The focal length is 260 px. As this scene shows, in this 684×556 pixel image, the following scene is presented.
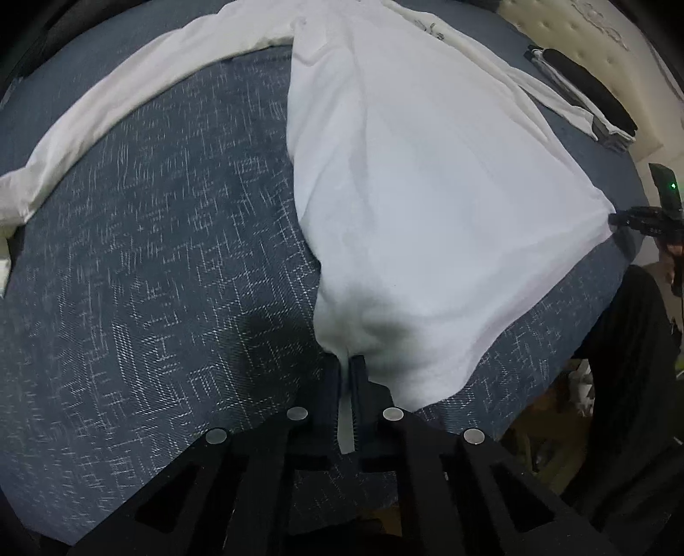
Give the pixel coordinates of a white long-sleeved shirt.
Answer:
(427, 180)

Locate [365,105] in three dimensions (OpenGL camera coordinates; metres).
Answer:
(0.018, 0.151, -0.174)

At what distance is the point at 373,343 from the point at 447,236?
0.082 m

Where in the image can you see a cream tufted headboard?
(599,38)

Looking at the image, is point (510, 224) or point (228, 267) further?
point (510, 224)

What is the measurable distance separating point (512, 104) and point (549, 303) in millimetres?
272

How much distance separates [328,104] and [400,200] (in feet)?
0.313

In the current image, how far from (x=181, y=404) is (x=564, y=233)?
334 millimetres

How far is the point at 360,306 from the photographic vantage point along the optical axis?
131mm

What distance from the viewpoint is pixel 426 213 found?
0.155 m

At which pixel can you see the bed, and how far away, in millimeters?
(149, 278), 115 millimeters

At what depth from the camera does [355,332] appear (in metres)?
0.128

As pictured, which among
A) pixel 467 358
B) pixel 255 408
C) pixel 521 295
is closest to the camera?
pixel 255 408

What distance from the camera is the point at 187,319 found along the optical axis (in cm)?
11.4

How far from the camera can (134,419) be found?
93mm

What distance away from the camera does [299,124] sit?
15.3 centimetres

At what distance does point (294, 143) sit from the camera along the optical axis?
150 millimetres

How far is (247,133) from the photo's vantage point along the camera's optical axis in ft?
0.505

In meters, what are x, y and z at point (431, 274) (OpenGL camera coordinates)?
(0.050, 0.010, -0.142)

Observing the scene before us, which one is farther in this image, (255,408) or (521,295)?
(521,295)
